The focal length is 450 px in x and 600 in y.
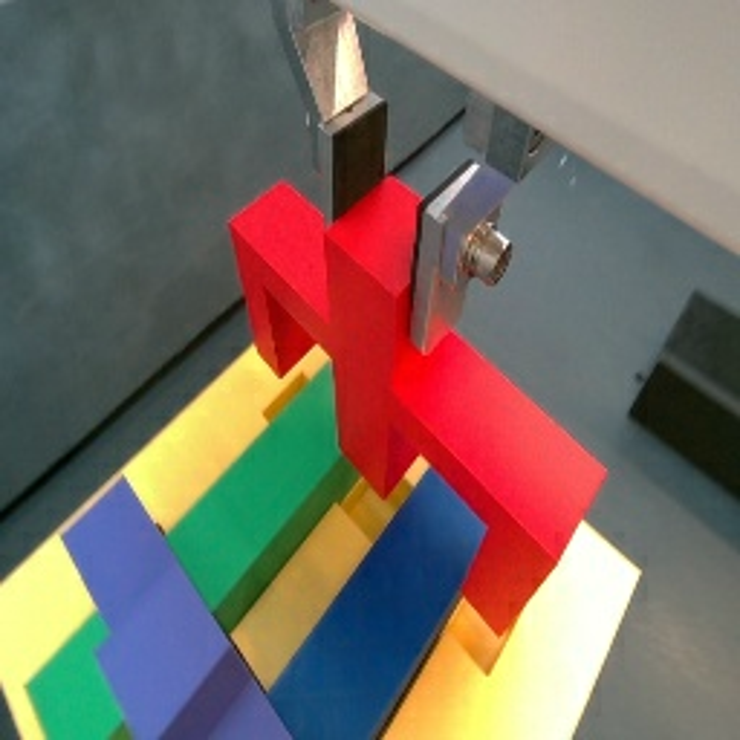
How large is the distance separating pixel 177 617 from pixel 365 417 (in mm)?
81

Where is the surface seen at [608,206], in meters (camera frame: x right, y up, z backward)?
(0.244, 0.123, -0.443)

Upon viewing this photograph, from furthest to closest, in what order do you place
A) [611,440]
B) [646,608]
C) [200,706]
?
[611,440]
[646,608]
[200,706]

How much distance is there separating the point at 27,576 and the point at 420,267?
0.23 m

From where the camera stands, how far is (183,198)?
35.2cm

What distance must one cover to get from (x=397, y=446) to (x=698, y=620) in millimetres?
216

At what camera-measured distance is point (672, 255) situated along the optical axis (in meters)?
0.41

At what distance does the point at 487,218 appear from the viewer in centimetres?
10.9

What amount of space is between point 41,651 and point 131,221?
22.1 centimetres

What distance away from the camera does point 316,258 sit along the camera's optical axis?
176 millimetres

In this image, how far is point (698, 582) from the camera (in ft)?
0.89

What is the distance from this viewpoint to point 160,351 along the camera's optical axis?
344 millimetres

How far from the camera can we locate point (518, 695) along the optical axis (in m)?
0.20

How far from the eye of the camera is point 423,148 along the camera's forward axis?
0.49 meters

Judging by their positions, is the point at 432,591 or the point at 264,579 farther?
the point at 264,579

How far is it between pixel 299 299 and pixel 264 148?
25.8 cm

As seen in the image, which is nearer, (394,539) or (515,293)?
(394,539)

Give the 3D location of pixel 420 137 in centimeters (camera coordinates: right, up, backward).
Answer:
(6.3, 19.0, -48.3)

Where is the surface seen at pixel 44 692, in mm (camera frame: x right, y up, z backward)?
(-123, -93, -175)

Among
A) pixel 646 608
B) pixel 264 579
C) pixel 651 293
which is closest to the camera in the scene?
pixel 264 579

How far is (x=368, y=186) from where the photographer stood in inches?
5.62

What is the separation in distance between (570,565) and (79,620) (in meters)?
0.24

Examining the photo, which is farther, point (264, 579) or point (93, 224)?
point (93, 224)
